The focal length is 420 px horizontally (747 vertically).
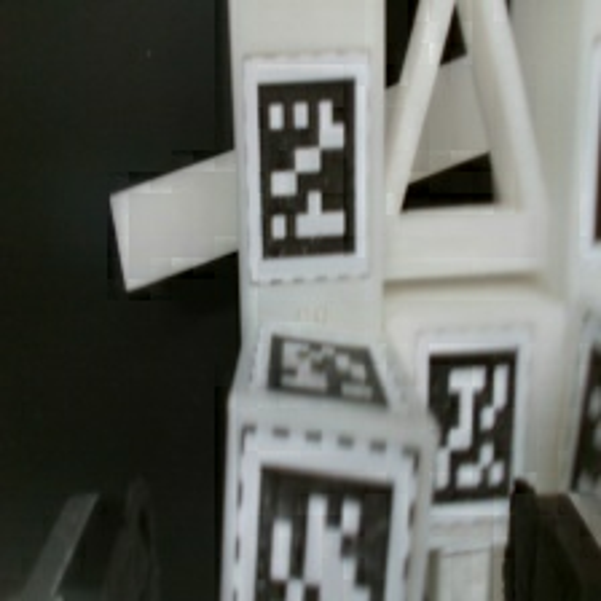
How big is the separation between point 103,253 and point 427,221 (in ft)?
0.466

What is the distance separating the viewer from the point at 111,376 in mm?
192

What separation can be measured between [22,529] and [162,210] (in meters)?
0.125

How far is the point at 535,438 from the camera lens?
10.5cm

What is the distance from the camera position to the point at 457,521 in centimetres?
10.5

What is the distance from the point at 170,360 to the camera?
0.192 meters

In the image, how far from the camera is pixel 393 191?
0.105m

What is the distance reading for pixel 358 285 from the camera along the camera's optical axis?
93 mm

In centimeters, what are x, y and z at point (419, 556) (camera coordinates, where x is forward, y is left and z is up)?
(6.9, -1.9, -2.4)

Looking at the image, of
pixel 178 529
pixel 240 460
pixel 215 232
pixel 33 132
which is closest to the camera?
pixel 240 460

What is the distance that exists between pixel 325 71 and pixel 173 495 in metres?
0.153

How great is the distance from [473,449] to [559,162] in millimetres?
46

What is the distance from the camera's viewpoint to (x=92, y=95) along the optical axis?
0.176m

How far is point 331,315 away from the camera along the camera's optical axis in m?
0.093

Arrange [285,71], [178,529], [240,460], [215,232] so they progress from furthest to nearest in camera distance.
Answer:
[178,529] → [215,232] → [285,71] → [240,460]

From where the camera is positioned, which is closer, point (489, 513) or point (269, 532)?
point (269, 532)

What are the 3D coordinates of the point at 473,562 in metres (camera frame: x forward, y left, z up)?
(0.107, -0.043, -0.038)

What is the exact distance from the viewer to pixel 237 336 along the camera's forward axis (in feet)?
0.631

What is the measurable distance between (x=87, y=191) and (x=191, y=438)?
0.076 metres

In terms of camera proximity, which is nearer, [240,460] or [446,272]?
[240,460]

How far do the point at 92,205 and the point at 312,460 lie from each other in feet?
0.499

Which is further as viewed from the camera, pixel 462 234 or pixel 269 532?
pixel 462 234

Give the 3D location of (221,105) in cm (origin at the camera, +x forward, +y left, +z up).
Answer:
(18.0, 3.5, 4.5)
